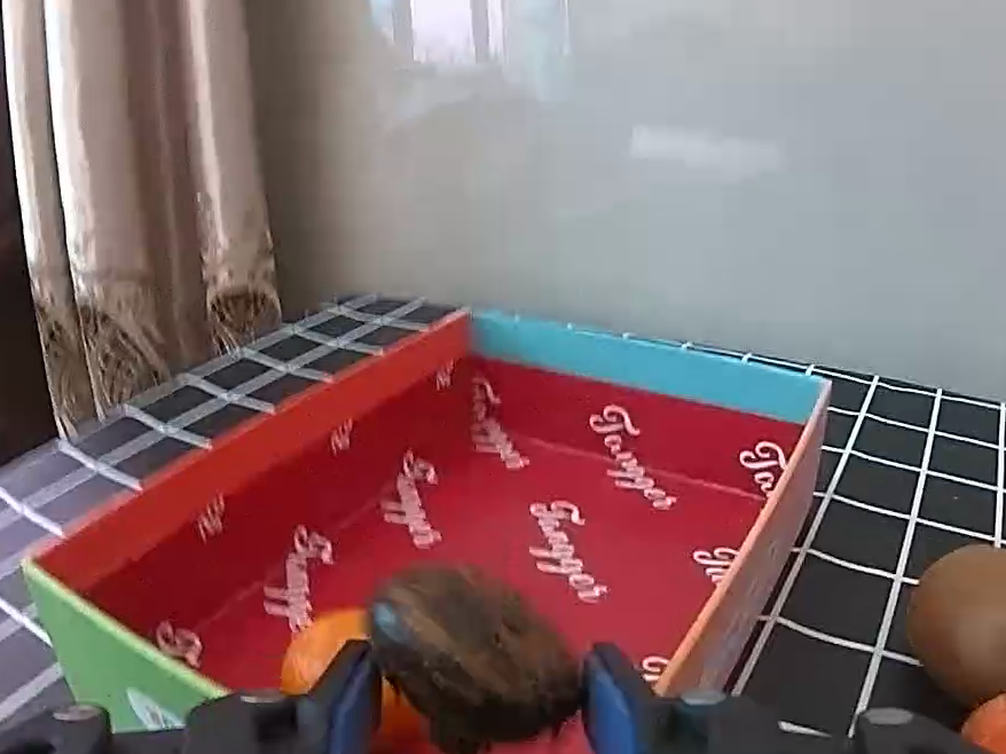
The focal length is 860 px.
The side of the image the box at (x=631, y=482) must move toward to reach the dark brown fruit at (x=460, y=643) is the left.
For it to be horizontally centred in the picture, the kiwi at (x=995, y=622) would have to travel to the left.
the box at (x=631, y=482) is the destination; in depth from the camera, the dark brown fruit at (x=460, y=643) goes farther
Camera depth of the box at (x=631, y=482) relative to the kiwi: farther.
Vertical direction in the photo, the dark brown fruit at (x=460, y=643) to the box at (x=631, y=482): up.
Toward the box at (x=631, y=482), the kiwi must move in the image in this vertical direction: up.
